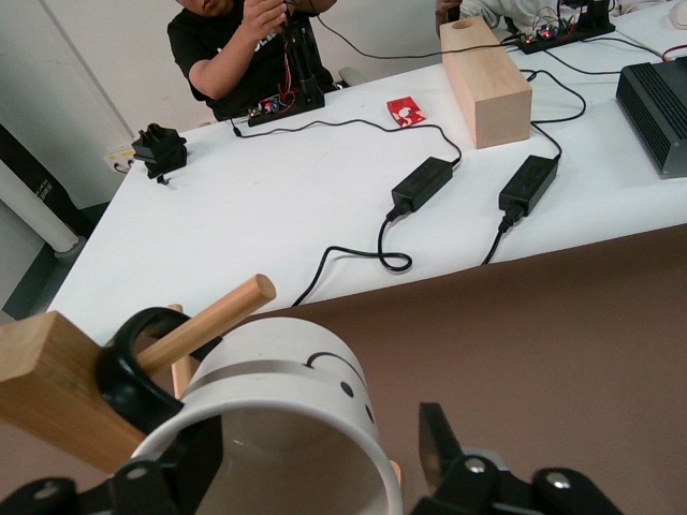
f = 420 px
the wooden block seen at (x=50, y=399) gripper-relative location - left 8.5 cm, up 2.1 cm, back 3.0 cm
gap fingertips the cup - 2.6 cm
